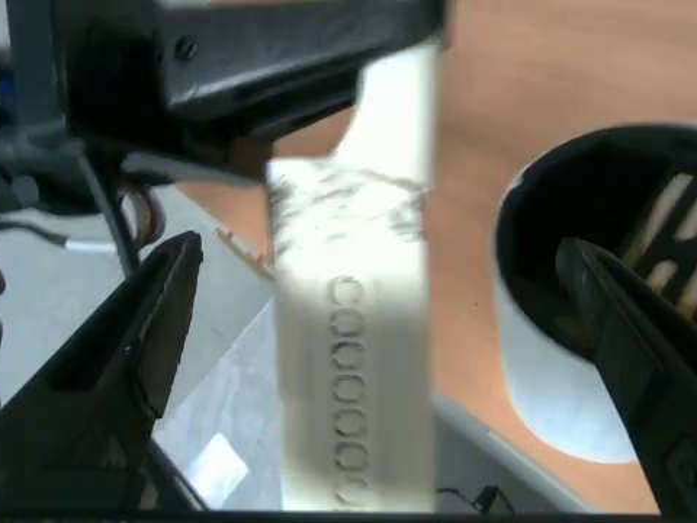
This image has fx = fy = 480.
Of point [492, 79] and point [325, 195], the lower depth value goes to point [325, 195].
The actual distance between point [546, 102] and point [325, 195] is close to 522 millimeters.
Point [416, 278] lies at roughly 129 millimeters from the camera.
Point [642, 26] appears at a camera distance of 574 millimeters.
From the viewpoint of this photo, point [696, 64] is 520 millimeters away.
